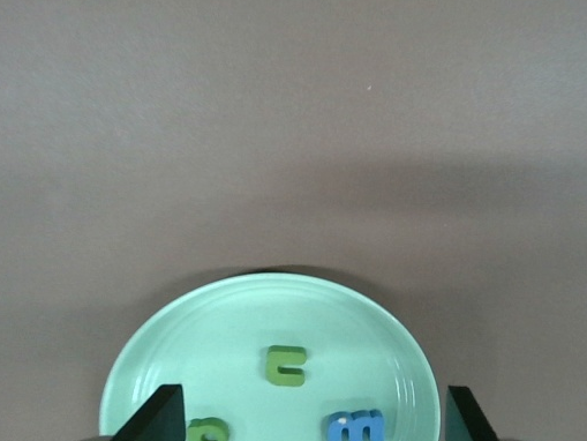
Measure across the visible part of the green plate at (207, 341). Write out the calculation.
Physical size ~ 19.2 cm
Edges: (104, 393), (436, 393)
Apparent size = 436 - 104 = 332 px
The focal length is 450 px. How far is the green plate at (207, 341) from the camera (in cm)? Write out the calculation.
Depth = focal length * physical size / apparent size = 450 * 19.2 / 332 = 26.0 cm
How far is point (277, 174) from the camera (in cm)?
25.9
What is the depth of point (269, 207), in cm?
26.2
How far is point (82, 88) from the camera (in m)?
0.238
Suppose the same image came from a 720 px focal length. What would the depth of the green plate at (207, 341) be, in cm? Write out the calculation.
Depth = focal length * physical size / apparent size = 720 * 19.2 / 332 = 41.6 cm
